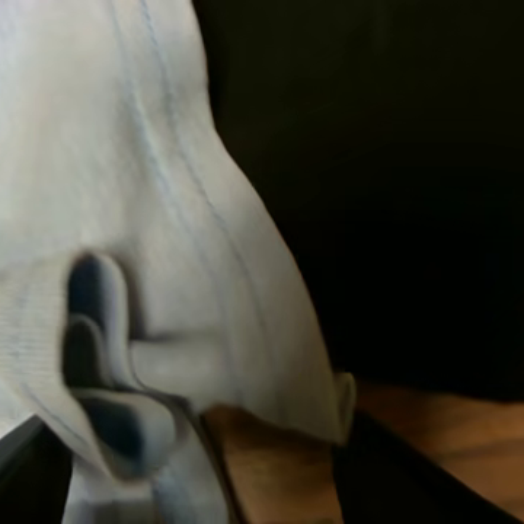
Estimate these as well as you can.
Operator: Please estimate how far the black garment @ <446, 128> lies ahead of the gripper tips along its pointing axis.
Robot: 2.1 cm.
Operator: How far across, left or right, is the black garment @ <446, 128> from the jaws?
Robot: Right: 4.7 cm.
